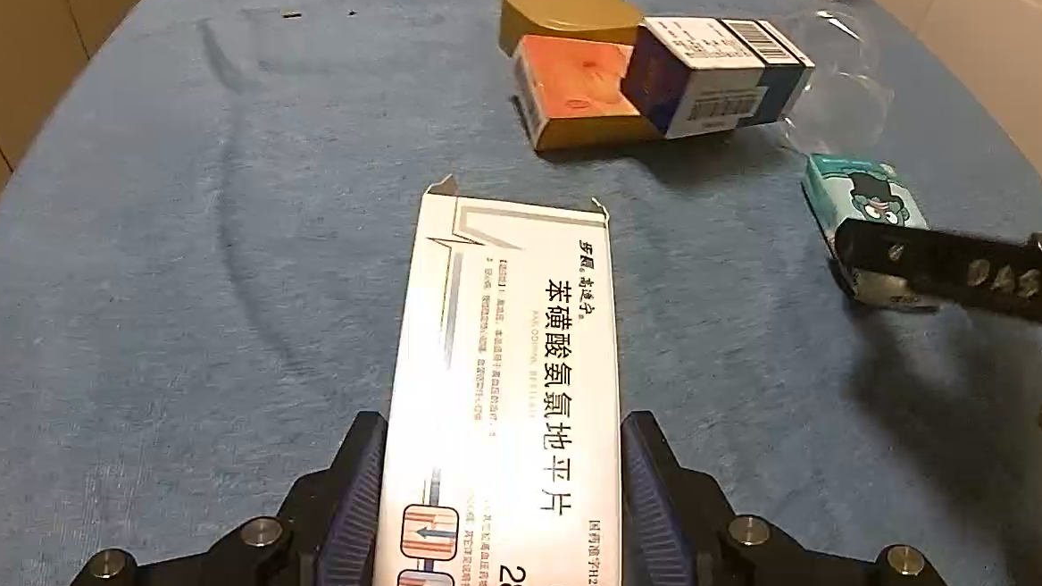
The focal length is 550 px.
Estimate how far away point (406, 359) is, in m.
0.112
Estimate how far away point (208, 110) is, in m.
0.230
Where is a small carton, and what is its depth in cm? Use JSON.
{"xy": [497, 536], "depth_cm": 9.4}
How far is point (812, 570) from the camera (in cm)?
6.2
